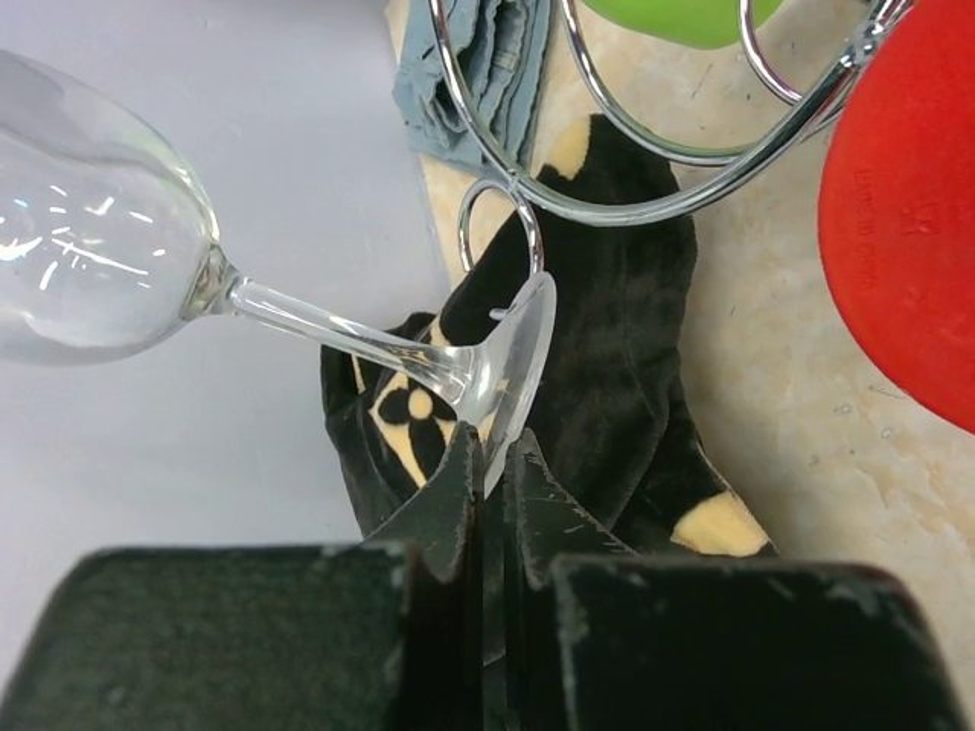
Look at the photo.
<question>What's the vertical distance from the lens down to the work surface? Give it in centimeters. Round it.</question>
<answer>~35 centimeters</answer>
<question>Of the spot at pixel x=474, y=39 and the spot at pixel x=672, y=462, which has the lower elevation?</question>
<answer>the spot at pixel x=474, y=39</answer>
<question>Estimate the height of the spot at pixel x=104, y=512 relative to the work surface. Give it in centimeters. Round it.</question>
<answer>~36 centimeters</answer>
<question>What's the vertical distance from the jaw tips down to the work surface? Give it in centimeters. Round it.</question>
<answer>~27 centimeters</answer>
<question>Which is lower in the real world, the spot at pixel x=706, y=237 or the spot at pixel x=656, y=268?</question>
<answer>the spot at pixel x=706, y=237</answer>
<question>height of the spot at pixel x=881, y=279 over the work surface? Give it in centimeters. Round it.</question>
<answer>~24 centimeters</answer>
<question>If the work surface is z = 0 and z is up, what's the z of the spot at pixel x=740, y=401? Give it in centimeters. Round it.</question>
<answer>~0 centimeters</answer>
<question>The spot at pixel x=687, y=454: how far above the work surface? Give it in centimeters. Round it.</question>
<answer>~9 centimeters</answer>
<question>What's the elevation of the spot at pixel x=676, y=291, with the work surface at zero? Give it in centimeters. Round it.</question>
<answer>~7 centimeters</answer>
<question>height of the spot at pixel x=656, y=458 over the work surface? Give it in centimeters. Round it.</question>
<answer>~10 centimeters</answer>
